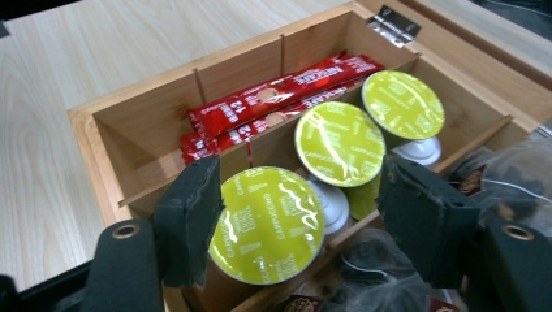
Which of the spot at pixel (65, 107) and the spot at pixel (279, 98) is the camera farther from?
The spot at pixel (65, 107).
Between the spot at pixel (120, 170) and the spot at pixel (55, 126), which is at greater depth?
The farther one is the spot at pixel (55, 126).
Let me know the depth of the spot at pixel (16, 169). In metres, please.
Close to 0.231 m.
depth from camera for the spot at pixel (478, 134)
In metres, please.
Its depth is about 0.184 m.
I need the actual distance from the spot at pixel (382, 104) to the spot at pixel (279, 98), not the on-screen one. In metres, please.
Roughly 0.068 m in a straight line.
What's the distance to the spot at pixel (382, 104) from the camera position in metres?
It's 0.169 m away.
